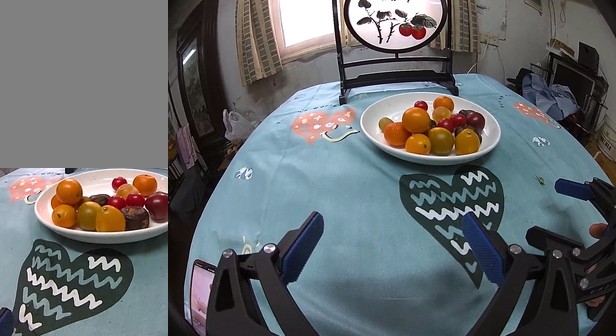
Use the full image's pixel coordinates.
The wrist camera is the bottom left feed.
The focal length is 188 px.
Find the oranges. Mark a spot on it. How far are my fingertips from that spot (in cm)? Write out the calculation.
Where the fingertips would meet: pixel (94, 307), depth ~ 12.9 cm
Oranges: pixel (68, 191), depth ~ 24.2 cm
Forward = object depth - fingertip depth = 24.2 - 12.9 = 11.3 cm
Right of the fingertips ~ -3.5 cm
Down from the fingertips ~ -12.3 cm
Total distance = sqrt(forward**2 + right**2 + down**2) = sqrt(11.3**2 + (-3.5)**2 + (-12.3)**2) = 17.1 cm
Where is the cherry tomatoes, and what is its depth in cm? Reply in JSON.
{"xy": [135, 199], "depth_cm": 26.0}
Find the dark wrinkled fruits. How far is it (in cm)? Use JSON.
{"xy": [137, 217], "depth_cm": 23.0}
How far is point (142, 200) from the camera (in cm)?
25.9
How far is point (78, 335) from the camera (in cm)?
15.7
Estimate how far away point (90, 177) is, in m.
0.388
